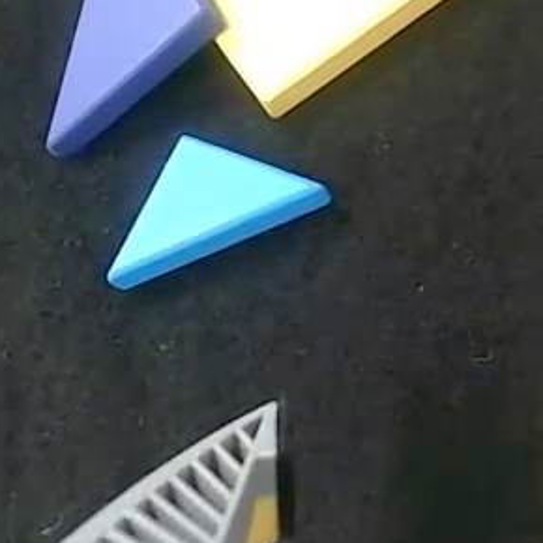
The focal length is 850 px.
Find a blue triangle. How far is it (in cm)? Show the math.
Location: (208, 208)
Endpoints: (178, 143), (223, 250)
Apparent size = sqrt((223 - 178)**2 + (250 - 143)**2) = 116 px
True size ~ 2.5 cm
Distance from the camera = focal length * true size / apparent size = 850 * 2.5 / 116 = 18.3 cm
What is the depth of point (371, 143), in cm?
17.6
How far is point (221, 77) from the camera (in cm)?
19.0
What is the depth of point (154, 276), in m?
0.18
